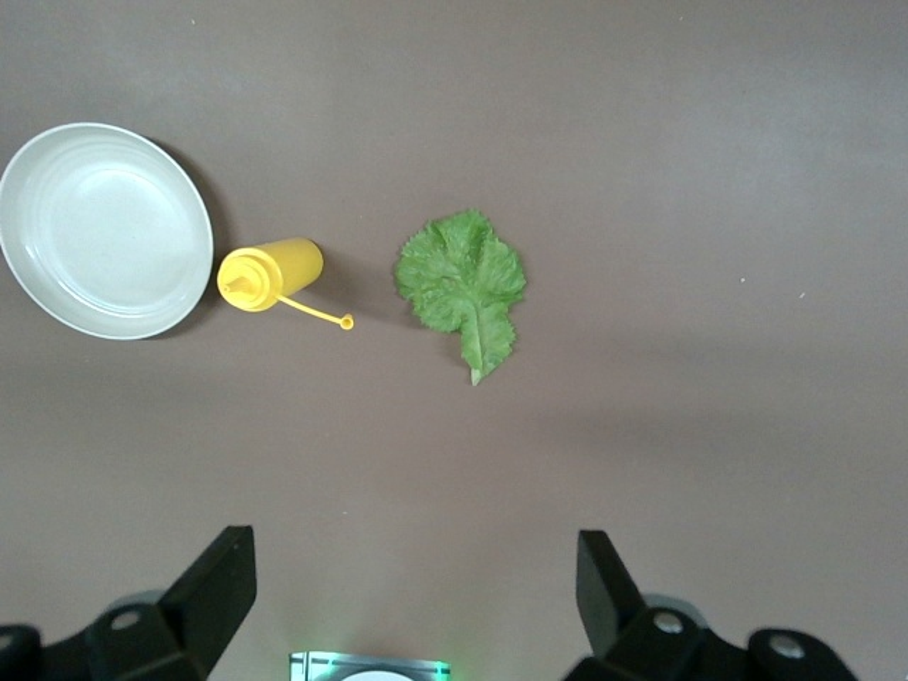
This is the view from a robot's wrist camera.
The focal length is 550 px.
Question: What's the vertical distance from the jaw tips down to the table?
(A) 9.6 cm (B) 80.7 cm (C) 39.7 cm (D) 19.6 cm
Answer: C

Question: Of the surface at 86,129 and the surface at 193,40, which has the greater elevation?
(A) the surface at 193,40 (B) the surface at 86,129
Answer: B

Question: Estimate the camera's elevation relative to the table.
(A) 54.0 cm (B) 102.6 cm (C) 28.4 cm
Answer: A

